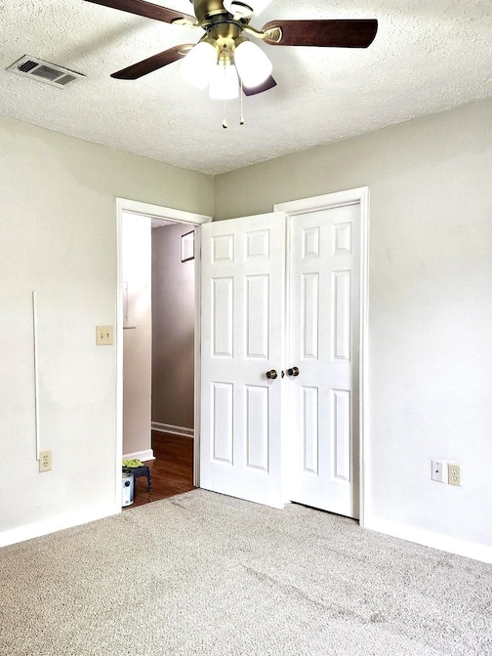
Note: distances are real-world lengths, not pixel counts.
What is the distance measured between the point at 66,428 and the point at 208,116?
6.63 feet

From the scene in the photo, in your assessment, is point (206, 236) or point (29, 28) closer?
point (29, 28)

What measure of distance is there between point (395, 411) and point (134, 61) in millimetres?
2308

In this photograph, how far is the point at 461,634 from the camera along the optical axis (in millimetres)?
2202

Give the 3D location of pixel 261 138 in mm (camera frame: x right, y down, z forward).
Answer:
(93, -1187, 3393)

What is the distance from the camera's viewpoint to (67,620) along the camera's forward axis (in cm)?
223

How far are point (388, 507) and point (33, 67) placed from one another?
2.98 metres

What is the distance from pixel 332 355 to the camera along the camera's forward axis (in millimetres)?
3565

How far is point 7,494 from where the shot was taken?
300cm

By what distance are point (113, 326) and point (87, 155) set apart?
1.10 m

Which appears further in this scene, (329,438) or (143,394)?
(143,394)

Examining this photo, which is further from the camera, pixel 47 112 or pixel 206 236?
pixel 206 236

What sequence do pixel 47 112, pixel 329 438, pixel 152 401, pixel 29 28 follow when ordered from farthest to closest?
1. pixel 152 401
2. pixel 329 438
3. pixel 47 112
4. pixel 29 28

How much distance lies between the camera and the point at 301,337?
12.2 feet

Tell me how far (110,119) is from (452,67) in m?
1.80

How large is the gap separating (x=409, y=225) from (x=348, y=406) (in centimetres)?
117

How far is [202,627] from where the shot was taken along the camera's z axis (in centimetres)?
220

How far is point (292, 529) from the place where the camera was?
3.27 metres

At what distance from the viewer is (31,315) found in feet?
10.2

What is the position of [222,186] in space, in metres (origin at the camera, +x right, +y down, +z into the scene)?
(-0.19, -1.10, 4.23)

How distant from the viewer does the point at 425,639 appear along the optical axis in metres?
2.15

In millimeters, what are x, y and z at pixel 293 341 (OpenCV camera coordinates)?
(325, 91, 3765)

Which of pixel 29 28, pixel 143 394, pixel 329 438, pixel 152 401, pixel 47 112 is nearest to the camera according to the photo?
pixel 29 28
